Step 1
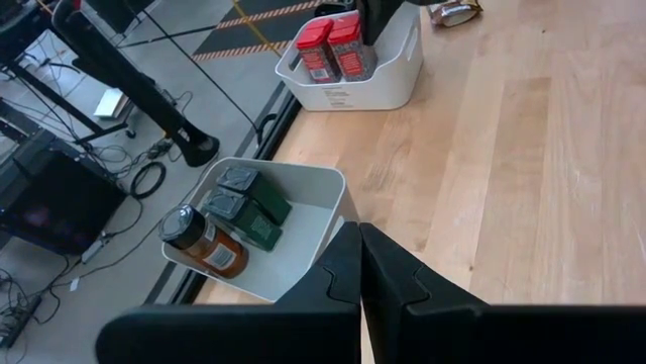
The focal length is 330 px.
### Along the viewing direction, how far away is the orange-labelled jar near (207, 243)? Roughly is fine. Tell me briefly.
Maybe 1 foot.

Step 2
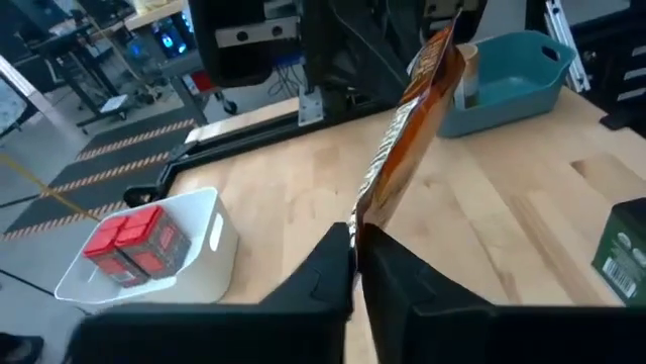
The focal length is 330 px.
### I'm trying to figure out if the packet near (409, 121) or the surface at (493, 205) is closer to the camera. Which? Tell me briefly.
That would be the packet near (409, 121).

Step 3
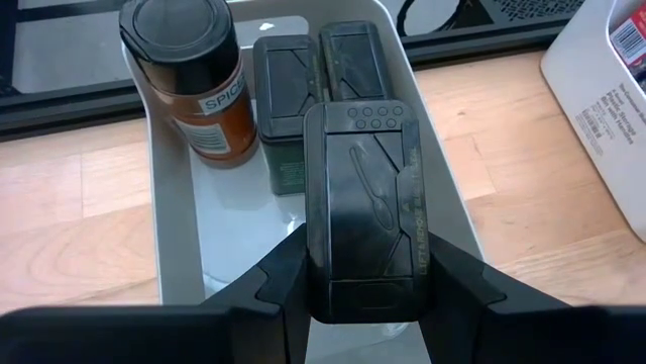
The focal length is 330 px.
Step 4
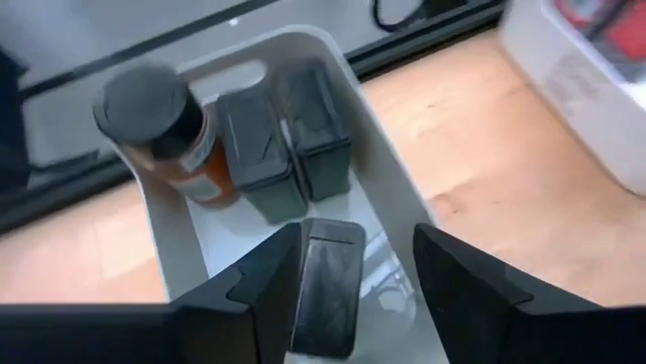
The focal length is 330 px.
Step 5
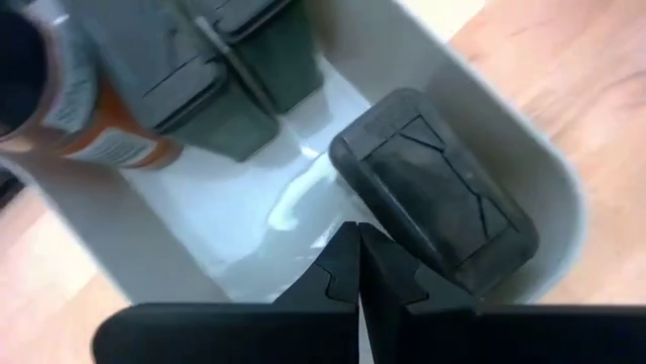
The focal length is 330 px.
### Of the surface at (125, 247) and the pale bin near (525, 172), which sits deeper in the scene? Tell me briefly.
I think the surface at (125, 247).

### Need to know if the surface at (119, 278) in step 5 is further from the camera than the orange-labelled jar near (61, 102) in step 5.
Yep.

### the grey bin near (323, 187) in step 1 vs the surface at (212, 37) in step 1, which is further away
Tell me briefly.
Farther: the surface at (212, 37) in step 1

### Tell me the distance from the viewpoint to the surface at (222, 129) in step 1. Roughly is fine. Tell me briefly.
I'd say 7 feet.

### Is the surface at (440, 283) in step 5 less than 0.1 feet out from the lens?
Nope.

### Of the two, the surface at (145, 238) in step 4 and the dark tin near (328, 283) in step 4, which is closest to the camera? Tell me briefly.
The dark tin near (328, 283) in step 4 is closer.

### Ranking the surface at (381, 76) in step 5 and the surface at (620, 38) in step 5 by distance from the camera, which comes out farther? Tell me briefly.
the surface at (620, 38) in step 5

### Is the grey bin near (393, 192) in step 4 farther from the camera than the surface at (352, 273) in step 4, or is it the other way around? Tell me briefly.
the grey bin near (393, 192) in step 4

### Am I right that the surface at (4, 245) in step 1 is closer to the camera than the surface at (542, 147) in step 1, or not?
Nope.

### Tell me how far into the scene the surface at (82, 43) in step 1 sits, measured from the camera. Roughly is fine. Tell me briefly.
Somewhere near 5 feet.

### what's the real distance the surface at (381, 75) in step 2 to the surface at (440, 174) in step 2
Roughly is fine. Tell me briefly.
1 foot

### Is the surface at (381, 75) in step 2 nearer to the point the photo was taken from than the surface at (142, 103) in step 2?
Yep.

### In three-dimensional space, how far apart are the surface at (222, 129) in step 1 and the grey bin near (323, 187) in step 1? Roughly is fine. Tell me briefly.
Estimated: 7 feet.

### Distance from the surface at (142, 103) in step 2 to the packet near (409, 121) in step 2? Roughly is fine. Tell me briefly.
Roughly 15 feet in a straight line.

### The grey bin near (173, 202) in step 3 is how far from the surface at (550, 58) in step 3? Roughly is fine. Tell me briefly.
Best guess: 1 foot.

